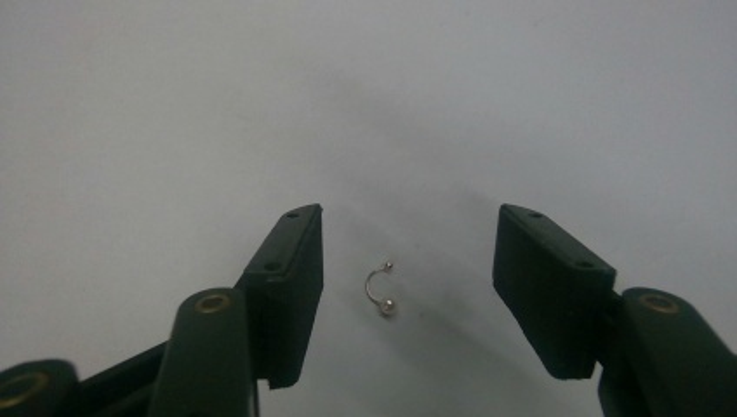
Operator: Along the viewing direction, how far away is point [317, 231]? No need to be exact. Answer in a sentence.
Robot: The estimated depth of point [317, 231] from the camera is 9 cm.
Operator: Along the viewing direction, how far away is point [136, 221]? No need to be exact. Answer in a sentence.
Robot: The estimated depth of point [136, 221] from the camera is 13 cm.
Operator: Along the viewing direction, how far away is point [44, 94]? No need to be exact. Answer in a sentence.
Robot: The estimated depth of point [44, 94] from the camera is 14 cm.
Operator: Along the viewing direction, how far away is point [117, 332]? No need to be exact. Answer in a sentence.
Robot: The estimated depth of point [117, 332] from the camera is 11 cm.
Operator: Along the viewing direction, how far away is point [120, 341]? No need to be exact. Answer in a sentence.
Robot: The estimated depth of point [120, 341] from the camera is 11 cm.
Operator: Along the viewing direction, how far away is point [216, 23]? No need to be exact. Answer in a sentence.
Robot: The estimated depth of point [216, 23] from the camera is 15 cm.
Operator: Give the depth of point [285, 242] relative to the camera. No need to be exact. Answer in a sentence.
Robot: The estimated depth of point [285, 242] from the camera is 8 cm.
